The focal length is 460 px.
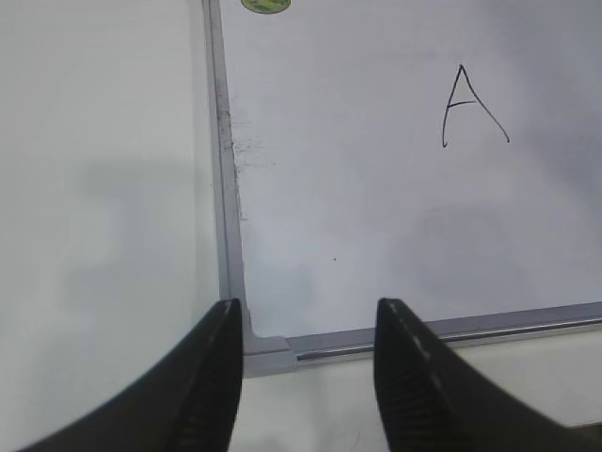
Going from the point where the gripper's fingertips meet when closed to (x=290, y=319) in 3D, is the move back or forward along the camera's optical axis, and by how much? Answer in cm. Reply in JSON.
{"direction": "forward", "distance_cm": 19.3}

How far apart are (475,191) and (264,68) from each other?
22.1 cm

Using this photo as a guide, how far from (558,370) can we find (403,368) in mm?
281

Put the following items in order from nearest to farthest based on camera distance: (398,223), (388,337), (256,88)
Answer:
(388,337)
(398,223)
(256,88)

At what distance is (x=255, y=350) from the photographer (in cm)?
30.0

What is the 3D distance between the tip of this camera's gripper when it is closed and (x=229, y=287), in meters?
0.210

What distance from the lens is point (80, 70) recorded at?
0.424 metres

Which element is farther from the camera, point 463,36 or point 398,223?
point 463,36

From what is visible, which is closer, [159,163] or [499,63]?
[159,163]

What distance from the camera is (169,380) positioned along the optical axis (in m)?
0.080

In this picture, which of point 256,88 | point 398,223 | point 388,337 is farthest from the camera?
point 256,88

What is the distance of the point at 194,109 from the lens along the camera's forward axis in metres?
0.408

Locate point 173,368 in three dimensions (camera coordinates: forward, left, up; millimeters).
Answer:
(84, 23, -28)

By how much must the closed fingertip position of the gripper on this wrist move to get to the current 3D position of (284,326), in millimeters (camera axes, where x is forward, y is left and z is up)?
(190, 14, -42)

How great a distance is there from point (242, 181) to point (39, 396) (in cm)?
19.5

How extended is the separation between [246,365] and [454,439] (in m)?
0.247

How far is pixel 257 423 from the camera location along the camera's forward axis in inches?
11.08

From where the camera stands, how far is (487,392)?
0.077m

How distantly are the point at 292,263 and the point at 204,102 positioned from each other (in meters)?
0.176

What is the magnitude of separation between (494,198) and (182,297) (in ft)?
0.839

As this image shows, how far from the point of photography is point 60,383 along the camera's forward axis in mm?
285

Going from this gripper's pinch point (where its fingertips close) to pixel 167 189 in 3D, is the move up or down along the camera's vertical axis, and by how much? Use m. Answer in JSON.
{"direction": "up", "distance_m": 0.052}

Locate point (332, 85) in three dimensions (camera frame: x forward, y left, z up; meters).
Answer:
(0.432, -0.029, 0.117)

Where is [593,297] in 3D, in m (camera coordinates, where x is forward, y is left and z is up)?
(0.339, -0.212, -0.063)

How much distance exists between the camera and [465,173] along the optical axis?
15.32 inches

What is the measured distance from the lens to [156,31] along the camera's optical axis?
45.8 centimetres

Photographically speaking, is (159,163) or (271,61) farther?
(271,61)
